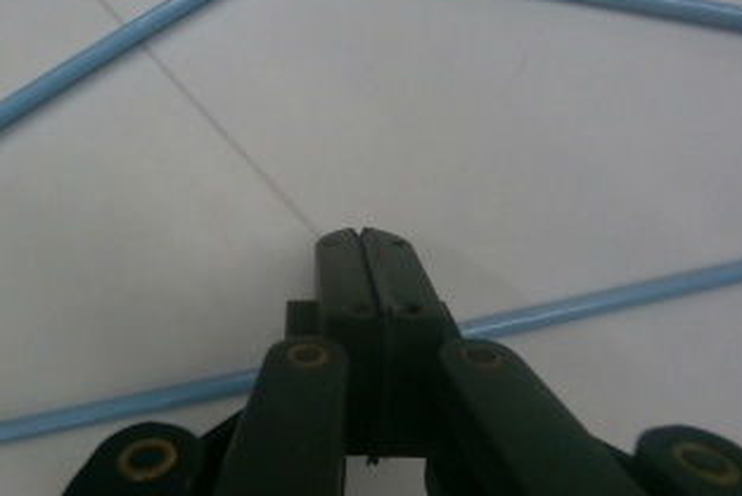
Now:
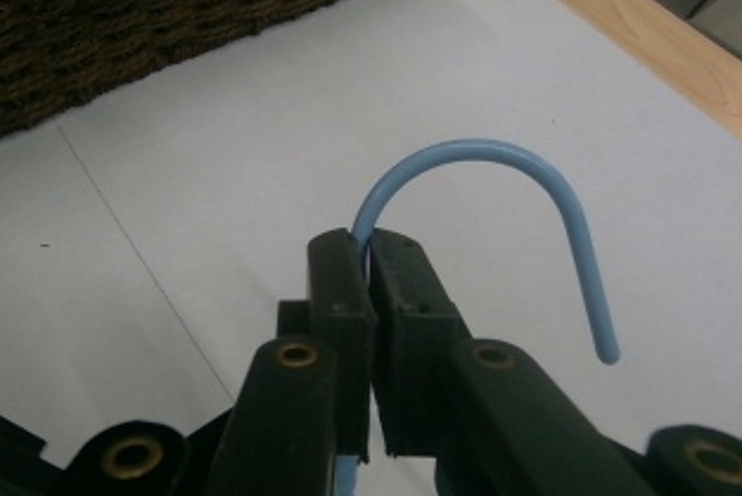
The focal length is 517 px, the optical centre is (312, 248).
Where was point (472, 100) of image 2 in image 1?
out of view
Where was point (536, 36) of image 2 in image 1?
out of view
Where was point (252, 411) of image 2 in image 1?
on the gripper
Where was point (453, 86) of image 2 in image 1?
out of view
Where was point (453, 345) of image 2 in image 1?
on the gripper
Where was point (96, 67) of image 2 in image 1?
out of view
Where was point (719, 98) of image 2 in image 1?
out of view
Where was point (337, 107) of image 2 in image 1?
out of view
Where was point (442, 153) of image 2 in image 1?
moved
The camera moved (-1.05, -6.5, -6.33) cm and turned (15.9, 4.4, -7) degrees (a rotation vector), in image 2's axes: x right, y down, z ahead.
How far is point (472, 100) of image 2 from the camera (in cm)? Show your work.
Same point in image 1: out of view, so can't triangulate
Depth by eye ≈ 27.3 cm
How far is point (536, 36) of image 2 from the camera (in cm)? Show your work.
Same point in image 1: out of view, so can't triangulate
Depth by eye ≈ 30.3 cm
